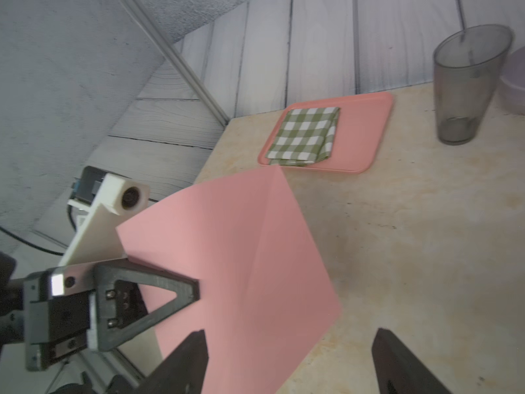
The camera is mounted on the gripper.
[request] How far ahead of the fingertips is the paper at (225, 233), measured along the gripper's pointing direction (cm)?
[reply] Roughly 9.1 centimeters.
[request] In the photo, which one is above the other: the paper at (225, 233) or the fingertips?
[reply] In the photo, the paper at (225, 233) is above the fingertips.
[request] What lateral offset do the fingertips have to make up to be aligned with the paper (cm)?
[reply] For the paper: 5.6 centimeters to the left.
